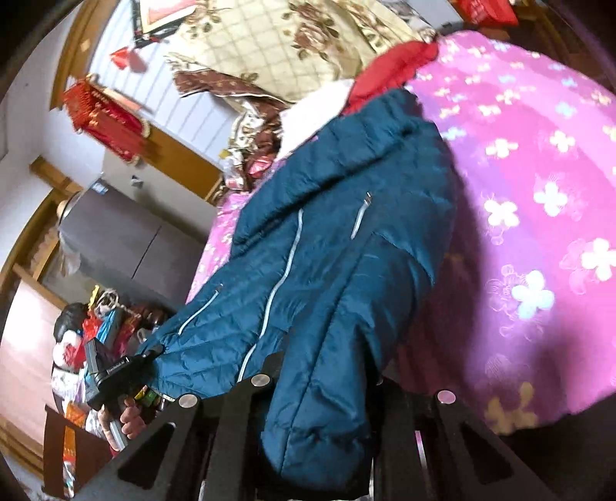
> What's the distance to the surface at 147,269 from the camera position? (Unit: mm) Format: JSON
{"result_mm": 1281}
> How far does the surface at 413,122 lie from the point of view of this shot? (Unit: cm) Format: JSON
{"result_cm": 24.5}
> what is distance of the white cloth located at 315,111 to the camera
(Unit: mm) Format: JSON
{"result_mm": 689}
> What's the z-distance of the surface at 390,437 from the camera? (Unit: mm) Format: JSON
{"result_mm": 53}
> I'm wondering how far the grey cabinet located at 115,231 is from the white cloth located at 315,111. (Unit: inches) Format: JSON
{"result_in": 55.3}
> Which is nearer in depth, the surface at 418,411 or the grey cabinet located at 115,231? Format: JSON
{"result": "surface at 418,411"}
